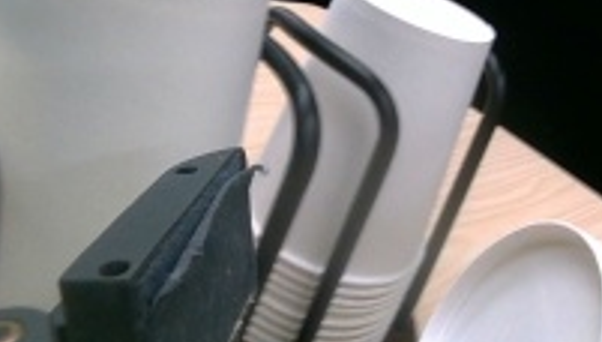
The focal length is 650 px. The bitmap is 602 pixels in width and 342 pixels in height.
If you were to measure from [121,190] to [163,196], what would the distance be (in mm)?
56

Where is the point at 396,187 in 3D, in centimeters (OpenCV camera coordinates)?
(3.2, 0.5, 21.4)

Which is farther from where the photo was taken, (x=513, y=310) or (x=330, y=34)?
(x=330, y=34)

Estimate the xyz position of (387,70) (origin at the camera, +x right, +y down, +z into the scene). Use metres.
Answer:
(0.027, -0.031, 0.195)

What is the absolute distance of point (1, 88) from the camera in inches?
5.00

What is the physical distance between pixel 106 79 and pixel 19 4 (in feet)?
0.062

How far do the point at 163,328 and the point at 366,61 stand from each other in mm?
141

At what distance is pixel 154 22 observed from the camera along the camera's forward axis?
120 millimetres

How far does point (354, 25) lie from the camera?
0.650 feet

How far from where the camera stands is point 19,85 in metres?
0.125

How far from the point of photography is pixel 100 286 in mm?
66

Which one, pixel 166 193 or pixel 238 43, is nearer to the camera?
pixel 166 193

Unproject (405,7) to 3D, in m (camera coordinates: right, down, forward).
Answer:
(0.034, -0.053, 0.204)

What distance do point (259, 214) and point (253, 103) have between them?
223 millimetres

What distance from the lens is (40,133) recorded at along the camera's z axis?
128 millimetres

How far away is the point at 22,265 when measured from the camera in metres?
0.140

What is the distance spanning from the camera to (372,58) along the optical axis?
0.195 m

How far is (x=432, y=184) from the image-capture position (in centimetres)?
22.3

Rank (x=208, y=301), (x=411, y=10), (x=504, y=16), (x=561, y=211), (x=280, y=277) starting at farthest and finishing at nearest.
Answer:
(x=504, y=16) > (x=561, y=211) > (x=280, y=277) > (x=411, y=10) > (x=208, y=301)

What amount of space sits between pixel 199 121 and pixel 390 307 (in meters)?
0.140

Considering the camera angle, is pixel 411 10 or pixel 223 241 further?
pixel 411 10

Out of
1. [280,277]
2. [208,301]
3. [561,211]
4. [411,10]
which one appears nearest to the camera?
[208,301]

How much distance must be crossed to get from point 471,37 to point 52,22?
127mm
